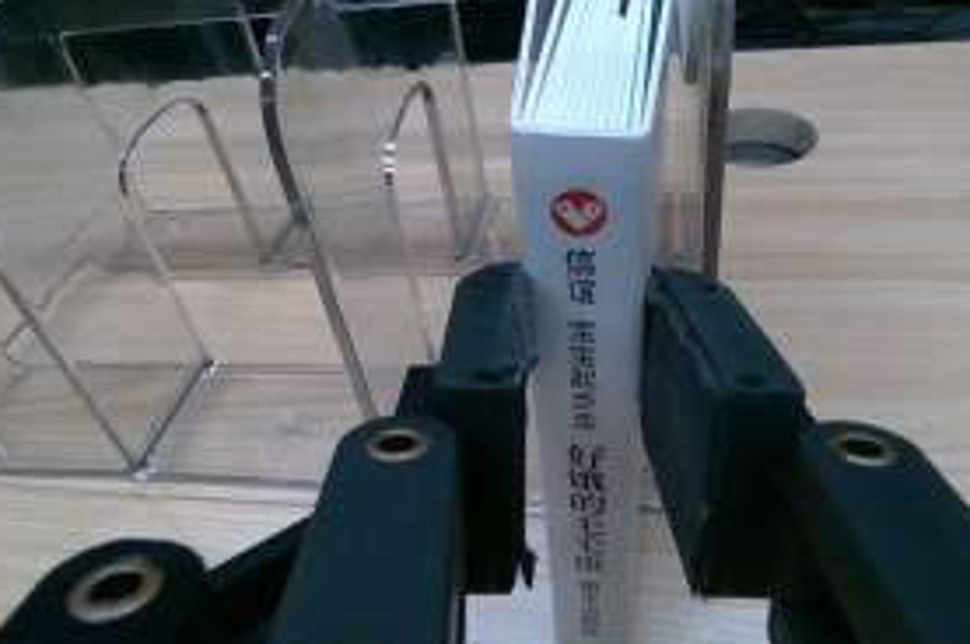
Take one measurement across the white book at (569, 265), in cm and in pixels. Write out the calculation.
True span ≈ 1.6 cm
Edges: (522, 262), (648, 270)
Span in the image = √((648 − 522)² + (270 − 262)²) = 126 px
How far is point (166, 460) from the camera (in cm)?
22.9
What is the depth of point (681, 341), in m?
0.086
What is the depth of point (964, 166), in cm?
29.4
